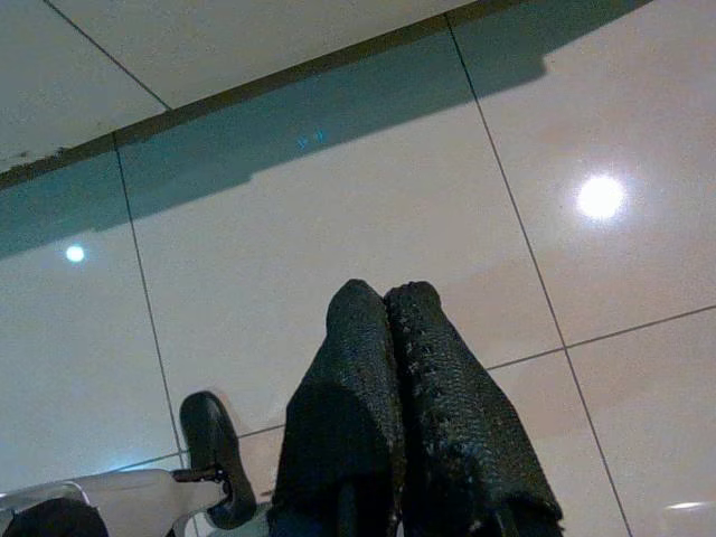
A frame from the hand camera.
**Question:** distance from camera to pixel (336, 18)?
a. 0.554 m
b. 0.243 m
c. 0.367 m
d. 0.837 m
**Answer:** a

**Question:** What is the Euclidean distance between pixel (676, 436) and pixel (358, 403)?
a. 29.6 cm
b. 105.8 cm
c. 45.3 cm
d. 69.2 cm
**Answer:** d

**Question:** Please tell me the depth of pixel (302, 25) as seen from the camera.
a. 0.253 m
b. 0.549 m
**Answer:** b

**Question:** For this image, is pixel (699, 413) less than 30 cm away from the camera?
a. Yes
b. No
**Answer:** b

